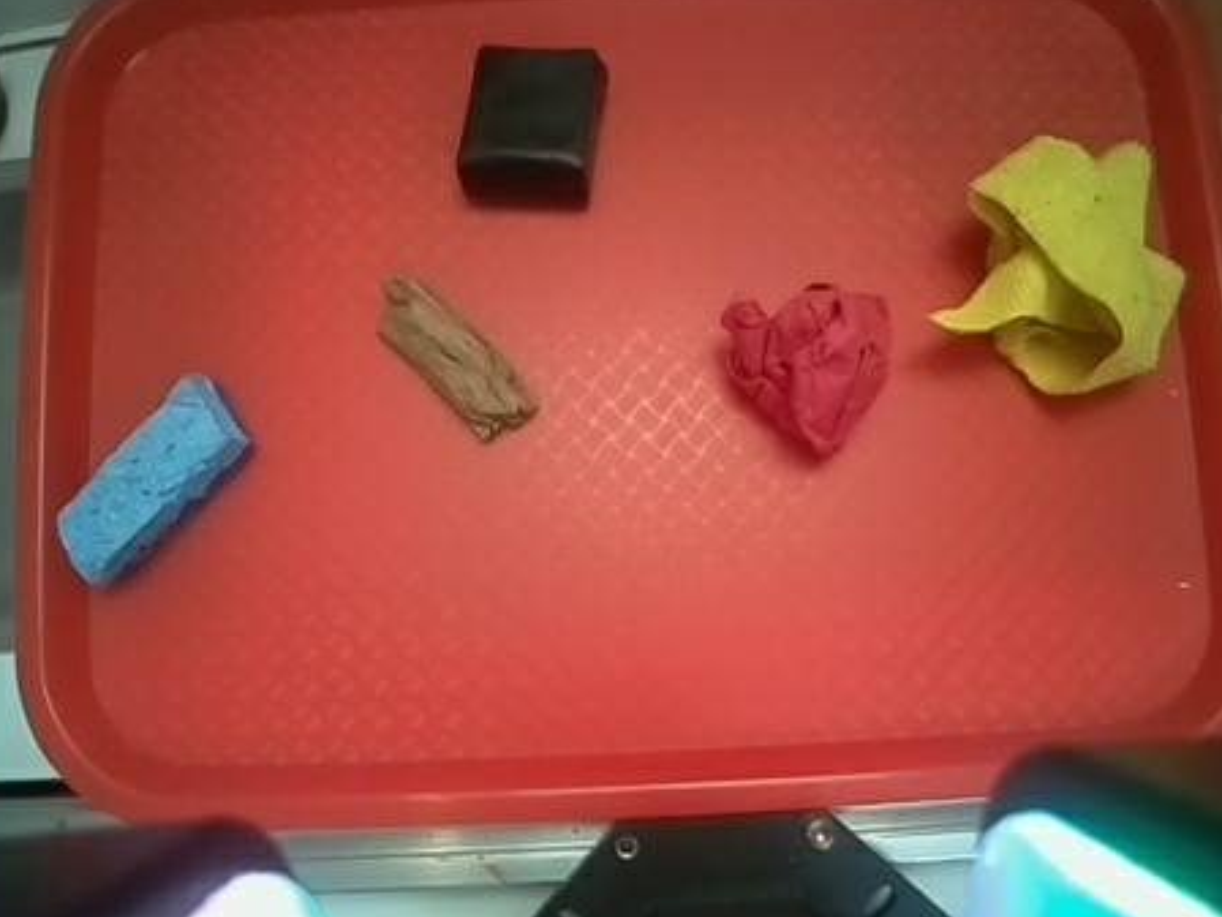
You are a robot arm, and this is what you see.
With the gripper at the image centre, which of its sides is less likely to bump the red paper at (806, 363), right or left?
[A] left
[B] right
Answer: [A]
Would turning the camera to the right make the red paper at (806, 363) drift toward the edge of the frame?
[A] yes
[B] no
Answer: [B]
